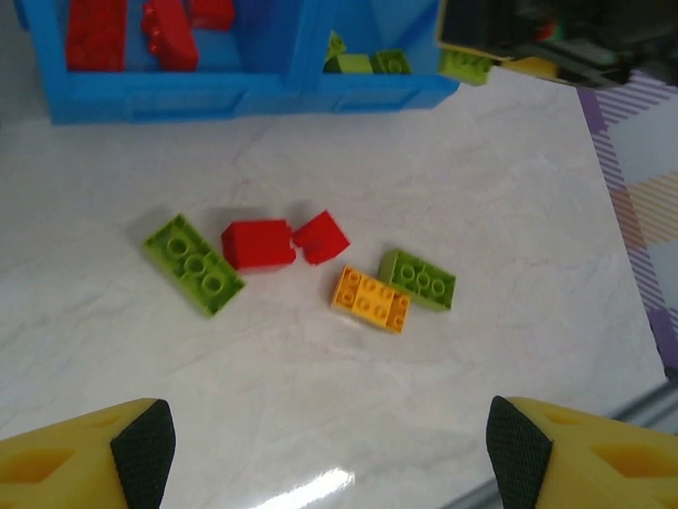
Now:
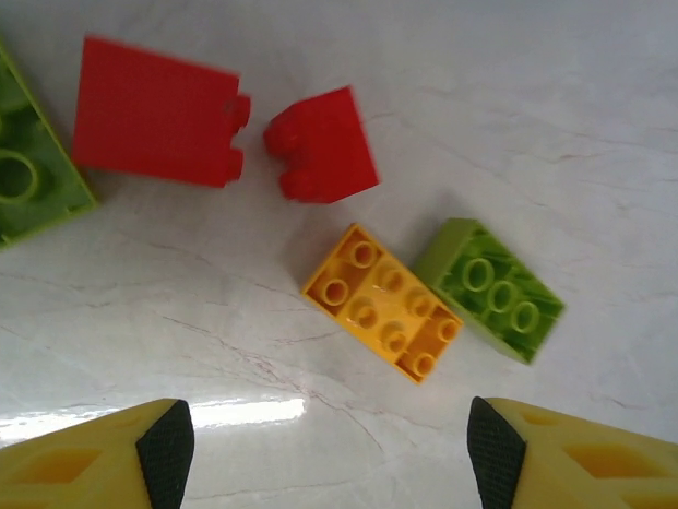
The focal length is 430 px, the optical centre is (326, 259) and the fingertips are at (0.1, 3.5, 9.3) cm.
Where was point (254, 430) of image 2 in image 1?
[331, 384]
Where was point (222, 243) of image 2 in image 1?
[289, 294]
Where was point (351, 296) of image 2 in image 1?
[355, 297]
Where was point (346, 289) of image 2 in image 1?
[352, 294]
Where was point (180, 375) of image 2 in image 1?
[290, 362]
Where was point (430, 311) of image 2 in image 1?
[392, 296]
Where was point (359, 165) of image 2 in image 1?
[339, 239]
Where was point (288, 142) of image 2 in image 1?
[309, 238]
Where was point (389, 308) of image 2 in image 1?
[374, 299]
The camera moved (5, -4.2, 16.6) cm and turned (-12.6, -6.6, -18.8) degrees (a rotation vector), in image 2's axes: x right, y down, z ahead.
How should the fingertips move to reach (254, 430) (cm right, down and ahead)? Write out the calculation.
Same point in image 1: (331, 384)
Lens distortion: small
Without the rotation = (331, 384) rotated by (12.6, 6.6, 18.8) degrees = (355, 291)
Shift in y = 291 − 430 = -139 px
Pixels from centre = 291 − 259 = 32 px
Depth = (focal length × move down − pixels from centre × move ahead) ÷ shift = (430 × (-4.2) − 32 × 16.6) ÷ (-139) = (-1806 − 531.2) ÷ (-139) = -2337.2 ÷ (-139) = 16.8 cm
Right of the camera = (x − centre x) × depth ÷ focal length = (254 − 326) × 16.8 ÷ 430 = -2.8 cm
Down from the camera = (y − centre y) × depth ÷ focal length = (430 − 259) × 16.8 ÷ 430 = 6.7 cm
From the fingertips = (right, down, depth) − fingertips = (-2.8, 6.7, 16.8) − (0.1, 3.5, 9.3) = (-2.9, 3.2, 7.5) cm
Between the fingers? no
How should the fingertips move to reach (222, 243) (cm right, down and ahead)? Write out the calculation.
Same point in image 1: (289, 294)
Lens distortion: small
Without the rotation = (289, 294) rotated by (12.6, 6.6, 18.8) degrees = (344, 195)
Shift in x = 344 − 222 = 122 px
Pixels from centre = 344 − 326 = 18 px
Depth = (focal length × move right − pixels from centre × move ahead) ÷ shift = (430 × 5 − 18 × 16.6) ÷ 122 = (2150 − 298.8) ÷ 122 = 1851.2 ÷ 122 = 15.2 cm
Right of the camera = (x − centre x) × depth ÷ focal length = (222 − 326) × 15.2 ÷ 430 = -3.7 cm
Down from the camera = (y − centre y) × depth ÷ focal length = (243 − 259) × 15.2 ÷ 430 = -0.6 cm
From the fingertips = (right, down, depth) − fingertips = (-3.7, -0.6, 15.2) − (0.1, 3.5, 9.3) = (-3.8, -4.1, 5.9) cm
Between the fingers? no
